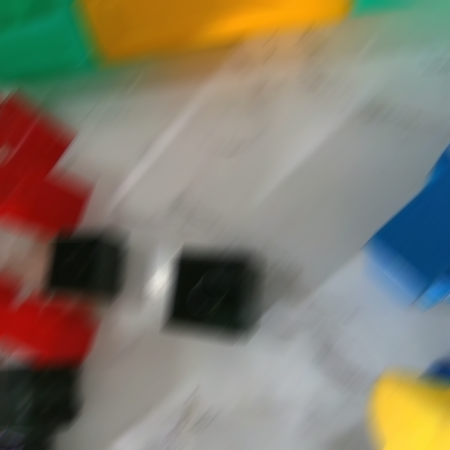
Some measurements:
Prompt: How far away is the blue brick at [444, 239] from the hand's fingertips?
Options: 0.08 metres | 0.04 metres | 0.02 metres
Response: 0.08 metres

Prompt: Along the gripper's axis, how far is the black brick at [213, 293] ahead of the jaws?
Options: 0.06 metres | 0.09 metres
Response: 0.06 metres

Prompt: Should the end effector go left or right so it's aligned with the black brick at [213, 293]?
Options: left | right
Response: right

